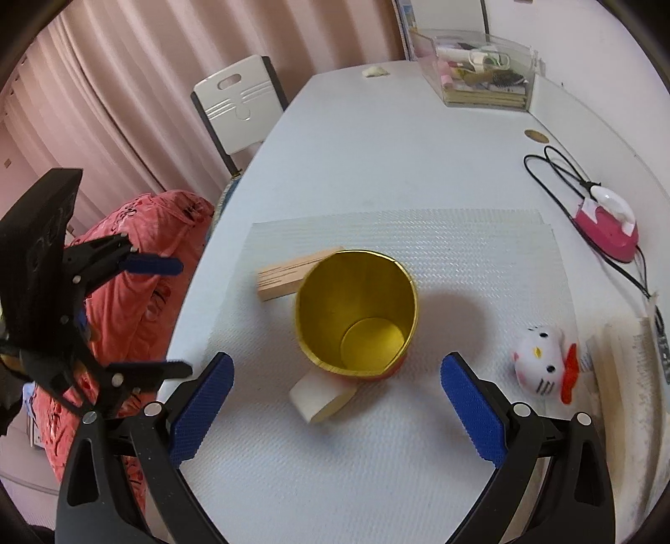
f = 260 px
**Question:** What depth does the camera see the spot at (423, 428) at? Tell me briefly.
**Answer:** The depth at the spot at (423, 428) is 153 millimetres.

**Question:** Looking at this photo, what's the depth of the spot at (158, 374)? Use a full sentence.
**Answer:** In camera coordinates, the spot at (158, 374) has a depth of 119 millimetres.

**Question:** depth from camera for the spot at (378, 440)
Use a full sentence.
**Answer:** Relative to the camera, the spot at (378, 440) sits at a depth of 157 millimetres.

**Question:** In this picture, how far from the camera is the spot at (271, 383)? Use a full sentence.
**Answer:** Along the camera's viewing axis, the spot at (271, 383) is 202 millimetres out.

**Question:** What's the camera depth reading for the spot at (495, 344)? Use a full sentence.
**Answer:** Looking through the camera, the spot at (495, 344) is about 167 millimetres away.

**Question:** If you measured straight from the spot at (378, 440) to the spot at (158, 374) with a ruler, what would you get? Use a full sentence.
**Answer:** The distance separating the spot at (378, 440) and the spot at (158, 374) is roughly 151 millimetres.

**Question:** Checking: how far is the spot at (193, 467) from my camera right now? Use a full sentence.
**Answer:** Seen from the camera, the spot at (193, 467) lies at a depth of 172 millimetres.

